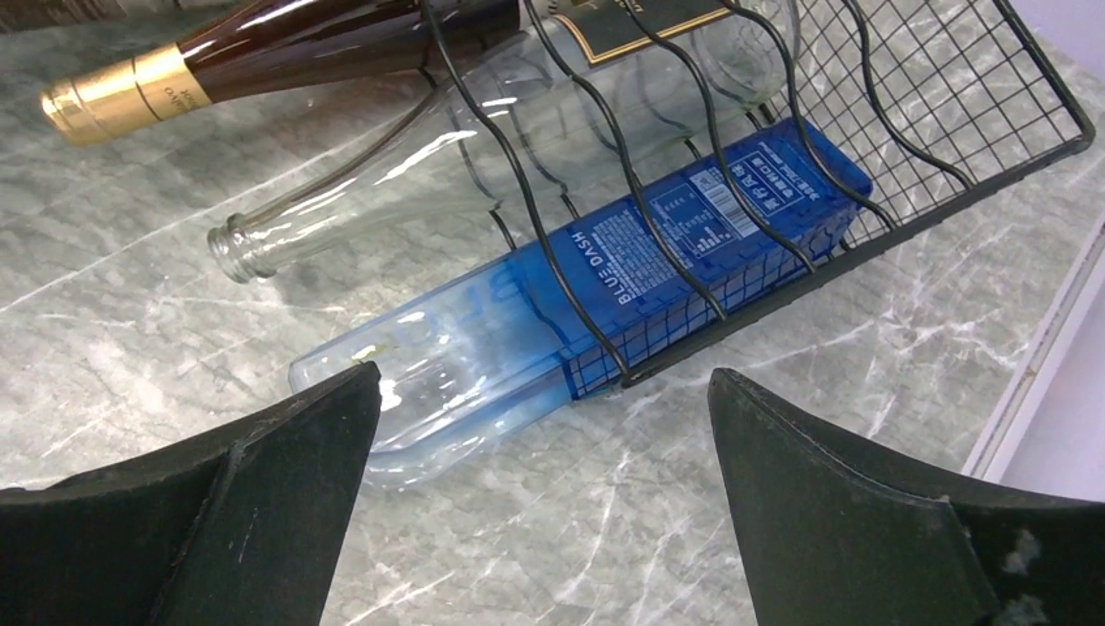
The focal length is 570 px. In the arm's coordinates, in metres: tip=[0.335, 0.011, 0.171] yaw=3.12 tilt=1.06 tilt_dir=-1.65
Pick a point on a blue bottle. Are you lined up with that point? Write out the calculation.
Blue bottle: pixel (485, 351)
Where the gripper would land if lowered straight down: (524, 396)
Gap right in the picture ≈ -0.017 m
Gap up in the picture ≈ 0.019 m
Picture right, in the arm's axes = (cos(yaw), sin(yaw)) = (cos(3.12), sin(3.12)) = (-1.000, 0.022)
Picture up, in the arm's axes = (-sin(yaw), cos(yaw)) = (-0.022, -1.000)
Move = gap right × picture right + gap up × picture up = -0.017 × (-1.000, 0.022) + 0.019 × (-0.022, -1.000) = (0.017, -0.019) m
Target = tip + move = (0.335, 0.011) + (0.017, -0.019) = (0.352, -0.008) m
Length of the move = √(0.017² + (-0.019)²) = 0.025 m
Lined up (within 0.02 m)? 0.025 ≥ 0.02, so no
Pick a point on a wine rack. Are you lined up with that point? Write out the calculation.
Wine rack: pixel (945, 107)
Where the gripper would land if lowered straight down: (524, 396)
Gap right in the picture ≈ 0.281 m
Gap up in the picture ≈ 0.196 m
Picture right, in the arm's axes = (cos(yaw), sin(yaw)) = (cos(3.12), sin(3.12)) = (-1.000, 0.022)
Picture up, in the arm's axes = (-sin(yaw), cos(yaw)) = (-0.022, -1.000)
Move = gap right × picture right + gap up × picture up = 0.281 × (-1.000, 0.022) + 0.196 × (-0.022, -1.000) = (-0.285, -0.190) m
Target = tip + move = (0.335, 0.011) + (-0.285, -0.190) = (0.050, -0.179) m
Length of the move = √((-0.285)² + (-0.190)²) = 0.343 m
Lined up (within 0.02 m)? 0.343 ≥ 0.02, so no
